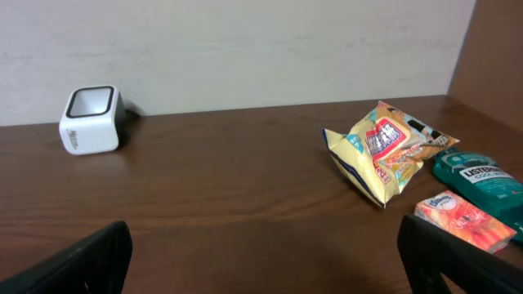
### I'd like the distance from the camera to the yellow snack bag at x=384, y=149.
The camera is 0.384 m from the yellow snack bag.

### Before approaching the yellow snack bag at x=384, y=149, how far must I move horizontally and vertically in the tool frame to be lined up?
To line the gripper up with the yellow snack bag at x=384, y=149 in its own frame, it should move 0.181 m right and 0.093 m down.

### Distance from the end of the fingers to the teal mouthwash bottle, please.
0.357 m in a straight line.

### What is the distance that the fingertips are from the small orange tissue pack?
Something like 0.287 m.

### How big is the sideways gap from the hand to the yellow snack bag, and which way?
It comes to 0.181 m right.

